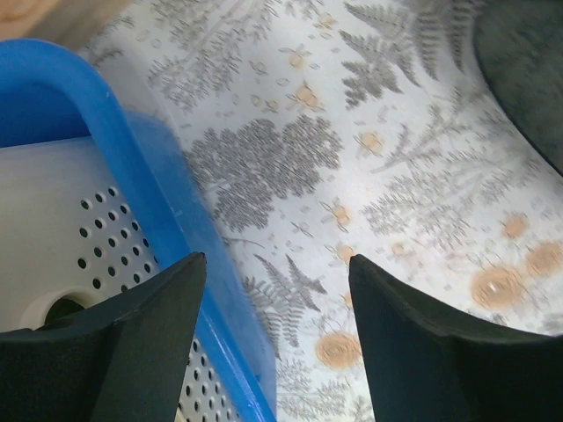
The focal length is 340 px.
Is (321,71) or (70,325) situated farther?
(321,71)

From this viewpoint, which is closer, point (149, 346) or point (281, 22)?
point (149, 346)

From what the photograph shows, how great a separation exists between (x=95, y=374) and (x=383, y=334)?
0.07 meters

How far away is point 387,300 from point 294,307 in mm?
223

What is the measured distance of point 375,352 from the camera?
109 mm

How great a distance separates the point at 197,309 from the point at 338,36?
21.0 cm

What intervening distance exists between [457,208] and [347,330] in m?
0.14

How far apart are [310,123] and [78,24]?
0.18 m

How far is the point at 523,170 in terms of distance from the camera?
0.25 m

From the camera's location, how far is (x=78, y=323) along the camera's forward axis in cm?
7.3

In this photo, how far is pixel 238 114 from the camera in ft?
0.88

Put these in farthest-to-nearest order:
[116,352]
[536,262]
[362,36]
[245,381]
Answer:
[536,262], [362,36], [245,381], [116,352]

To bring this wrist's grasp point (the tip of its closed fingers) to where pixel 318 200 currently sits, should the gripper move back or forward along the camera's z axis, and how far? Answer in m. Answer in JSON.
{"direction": "forward", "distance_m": 0.130}

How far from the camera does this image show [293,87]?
0.842ft

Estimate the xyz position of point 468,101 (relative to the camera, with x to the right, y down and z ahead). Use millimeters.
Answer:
(134, -83, 245)

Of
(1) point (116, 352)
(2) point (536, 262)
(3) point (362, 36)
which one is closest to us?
(1) point (116, 352)

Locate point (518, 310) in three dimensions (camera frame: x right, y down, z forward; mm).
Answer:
(199, 81, 286)

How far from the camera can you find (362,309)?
0.409 feet

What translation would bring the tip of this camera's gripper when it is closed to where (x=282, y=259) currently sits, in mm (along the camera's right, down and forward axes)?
(3, 20, 149)

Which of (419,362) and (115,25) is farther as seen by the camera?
(115,25)

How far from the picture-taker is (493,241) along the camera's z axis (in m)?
0.27

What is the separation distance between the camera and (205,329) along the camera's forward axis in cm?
19.0

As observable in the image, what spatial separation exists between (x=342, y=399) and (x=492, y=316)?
160mm

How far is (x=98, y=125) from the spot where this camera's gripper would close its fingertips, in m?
0.10

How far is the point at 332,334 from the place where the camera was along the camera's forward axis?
1.031ft

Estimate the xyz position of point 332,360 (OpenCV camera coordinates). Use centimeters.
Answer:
(4.7, 13.6, 32.2)

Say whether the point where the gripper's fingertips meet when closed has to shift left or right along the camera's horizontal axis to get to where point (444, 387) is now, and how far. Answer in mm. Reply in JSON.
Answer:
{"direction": "right", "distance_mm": 34}
